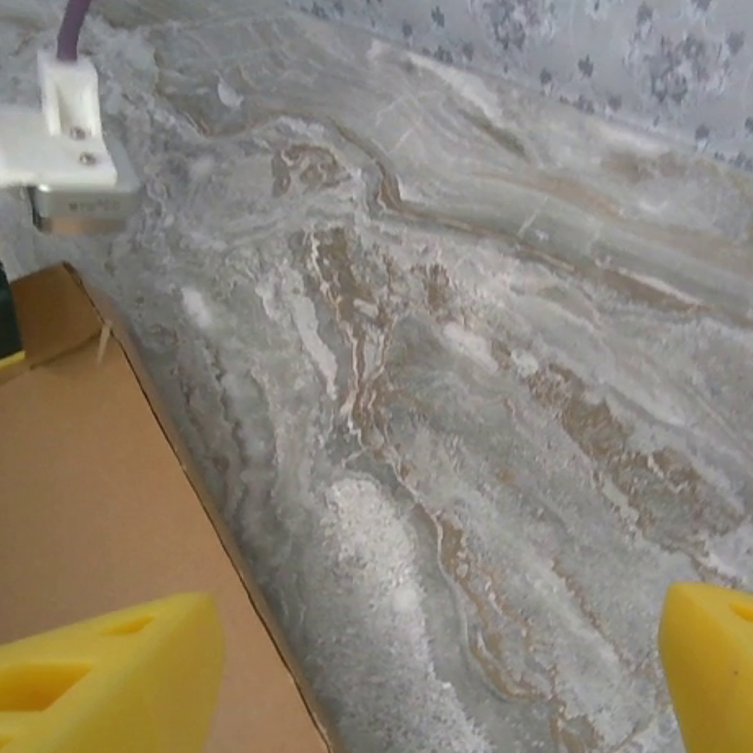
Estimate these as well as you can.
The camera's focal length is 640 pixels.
Q: How far ahead of the fingertips, along the gripper's axis, is the cardboard located at (62, 510)? Measure in centimeters. Reply in plain English.
A: 17.4 cm ahead.
Q: what's the side-to-side gap from the fingers to the cardboard located at (62, 510)
Measure in centimeters. Reply in plain English.
A: Estimate: 17.5 cm to the left.
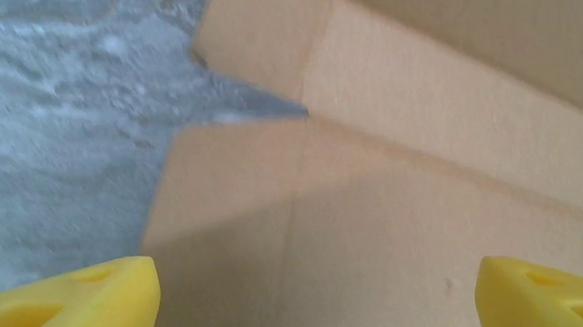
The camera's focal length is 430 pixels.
Q: How far ahead of the fingertips, along the gripper's axis, is the brown die-cut corrugated-cardboard paper box located at (319, 242)? Measure in centimeters. Reply in plain English.
A: 5.1 cm ahead.
Q: what's the side-to-side gap from the fingers to the brown die-cut corrugated-cardboard paper box located at (319, 242)
Measure in centimeters. Reply in plain English.
A: Estimate: 0.1 cm to the right.
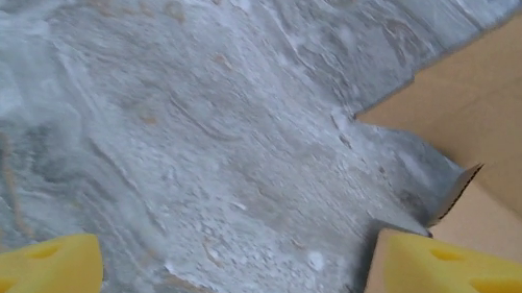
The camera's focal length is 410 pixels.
Q: How far ahead of the fingertips, along the gripper's axis, is the brown cardboard located at (487, 104)? Measure in centimeters. Reply in plain English.
A: 13.5 cm ahead.
Q: what's the side-to-side gap from the fingers to the brown cardboard located at (487, 104)
Measure in centimeters. Reply in plain English.
A: Estimate: 13.6 cm to the right.
